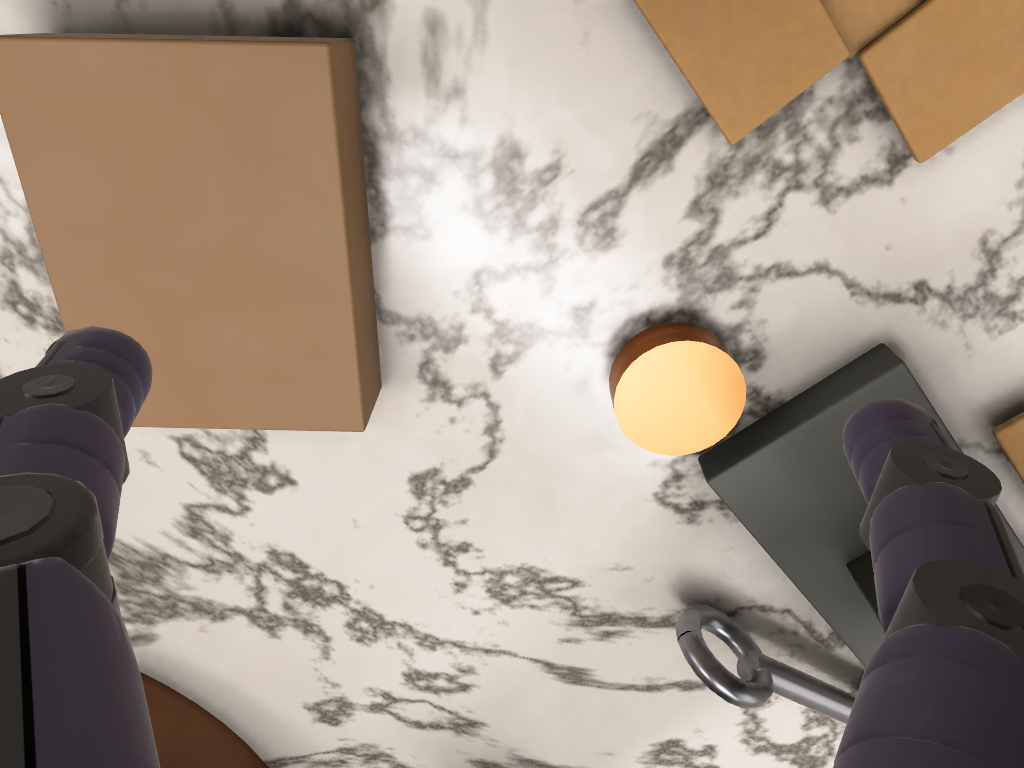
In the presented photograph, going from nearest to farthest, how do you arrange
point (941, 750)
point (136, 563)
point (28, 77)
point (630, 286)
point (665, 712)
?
point (941, 750) < point (28, 77) < point (630, 286) < point (136, 563) < point (665, 712)

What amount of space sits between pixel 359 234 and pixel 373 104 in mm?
61

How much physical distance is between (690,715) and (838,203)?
1.254 feet

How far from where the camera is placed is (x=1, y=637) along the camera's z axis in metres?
0.066

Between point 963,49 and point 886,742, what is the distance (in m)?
0.341

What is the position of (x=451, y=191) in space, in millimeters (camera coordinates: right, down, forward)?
(-30, -96, 355)

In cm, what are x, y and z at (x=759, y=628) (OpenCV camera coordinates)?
(17.0, 16.8, 48.9)

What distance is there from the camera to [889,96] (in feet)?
1.044

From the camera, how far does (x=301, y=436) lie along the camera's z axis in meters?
0.423

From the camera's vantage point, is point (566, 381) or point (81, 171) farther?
point (566, 381)

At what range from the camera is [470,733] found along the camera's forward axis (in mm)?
545

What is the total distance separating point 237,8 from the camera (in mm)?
319

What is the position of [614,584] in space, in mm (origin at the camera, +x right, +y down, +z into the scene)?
(68, 133, 473)

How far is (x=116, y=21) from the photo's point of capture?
0.322m

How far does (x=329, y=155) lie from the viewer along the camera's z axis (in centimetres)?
29.9

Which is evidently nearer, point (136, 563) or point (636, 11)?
point (636, 11)

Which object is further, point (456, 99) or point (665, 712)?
point (665, 712)

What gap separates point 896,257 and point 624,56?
0.572 feet

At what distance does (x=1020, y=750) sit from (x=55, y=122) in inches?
14.12

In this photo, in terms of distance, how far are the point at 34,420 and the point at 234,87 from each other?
0.755ft

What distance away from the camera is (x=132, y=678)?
71mm

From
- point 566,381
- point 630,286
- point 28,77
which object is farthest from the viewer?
point 566,381

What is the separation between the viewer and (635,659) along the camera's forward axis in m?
0.505
